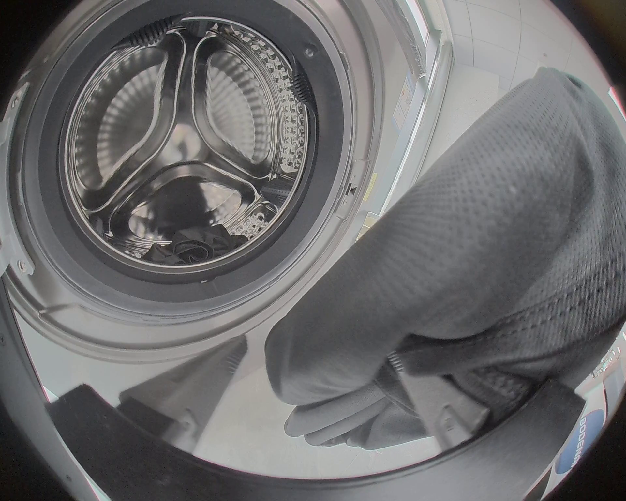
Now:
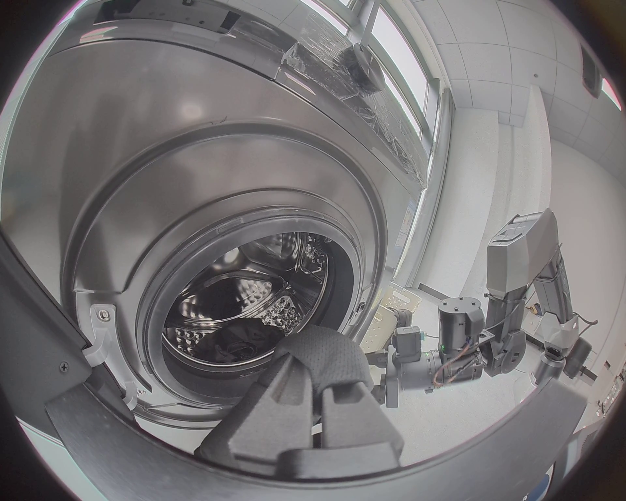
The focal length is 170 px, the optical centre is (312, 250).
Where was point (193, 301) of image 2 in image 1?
[142, 214]
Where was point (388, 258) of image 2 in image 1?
[385, 129]
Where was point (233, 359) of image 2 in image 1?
[178, 261]
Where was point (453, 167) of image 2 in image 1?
[446, 117]
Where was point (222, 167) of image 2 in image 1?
out of view
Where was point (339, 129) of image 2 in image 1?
out of view
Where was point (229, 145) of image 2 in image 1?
out of view
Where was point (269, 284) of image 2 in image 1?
[238, 194]
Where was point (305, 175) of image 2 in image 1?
out of view
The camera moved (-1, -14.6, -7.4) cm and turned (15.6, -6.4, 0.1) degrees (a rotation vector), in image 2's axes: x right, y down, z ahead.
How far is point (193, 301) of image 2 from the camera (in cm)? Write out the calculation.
In image 1: (142, 214)
Lens distortion: too large to triangulate
Depth ≈ 40.2 cm
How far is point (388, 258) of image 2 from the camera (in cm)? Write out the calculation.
In image 1: (385, 129)
Lens distortion: too large to triangulate
Depth ≈ 33.8 cm
